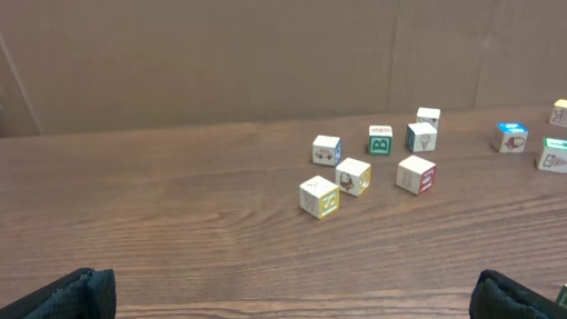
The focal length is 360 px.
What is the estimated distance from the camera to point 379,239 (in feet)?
1.161

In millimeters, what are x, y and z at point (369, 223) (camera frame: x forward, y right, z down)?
(375, 89, 67)

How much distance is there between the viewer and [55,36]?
595 mm

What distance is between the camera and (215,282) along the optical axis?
1.039 feet

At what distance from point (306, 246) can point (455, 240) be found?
14.3 cm

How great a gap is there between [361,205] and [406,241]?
69mm

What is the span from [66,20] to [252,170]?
16.06 inches

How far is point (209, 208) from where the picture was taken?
1.361ft

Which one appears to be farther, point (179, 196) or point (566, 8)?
point (566, 8)

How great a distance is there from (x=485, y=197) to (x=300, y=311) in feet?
0.832

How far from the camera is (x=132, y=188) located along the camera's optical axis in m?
0.461

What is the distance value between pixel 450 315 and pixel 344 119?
389 millimetres

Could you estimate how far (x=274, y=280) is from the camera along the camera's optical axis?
316 mm

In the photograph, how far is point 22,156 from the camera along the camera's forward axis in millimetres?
566

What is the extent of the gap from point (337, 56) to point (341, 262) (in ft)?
1.217

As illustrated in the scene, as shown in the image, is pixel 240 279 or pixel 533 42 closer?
pixel 240 279

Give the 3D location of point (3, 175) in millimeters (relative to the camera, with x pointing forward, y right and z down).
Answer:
(517, -408, 23)

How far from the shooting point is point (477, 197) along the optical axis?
1.320 ft

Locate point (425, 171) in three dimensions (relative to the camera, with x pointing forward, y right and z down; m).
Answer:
(0.401, 0.157, 0.014)

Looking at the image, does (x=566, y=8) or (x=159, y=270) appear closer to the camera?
(x=159, y=270)

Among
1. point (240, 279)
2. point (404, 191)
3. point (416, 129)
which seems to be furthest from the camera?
point (416, 129)

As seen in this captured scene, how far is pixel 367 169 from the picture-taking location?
16.30 inches

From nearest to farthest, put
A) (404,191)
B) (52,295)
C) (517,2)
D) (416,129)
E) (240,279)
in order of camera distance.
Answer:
1. (52,295)
2. (240,279)
3. (404,191)
4. (416,129)
5. (517,2)
